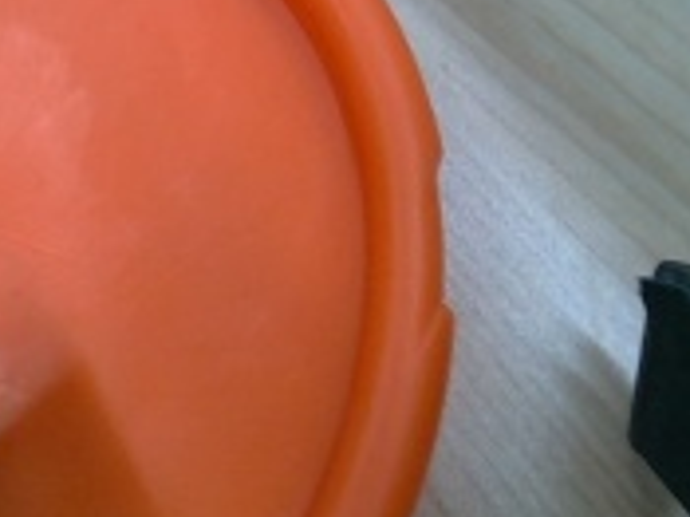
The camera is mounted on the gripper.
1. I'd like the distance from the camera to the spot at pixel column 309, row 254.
3.8 in from the camera.
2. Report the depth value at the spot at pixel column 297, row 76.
4.1 in from the camera.
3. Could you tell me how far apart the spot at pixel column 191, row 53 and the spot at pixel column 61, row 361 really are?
Roughly 1.6 in in a straight line.
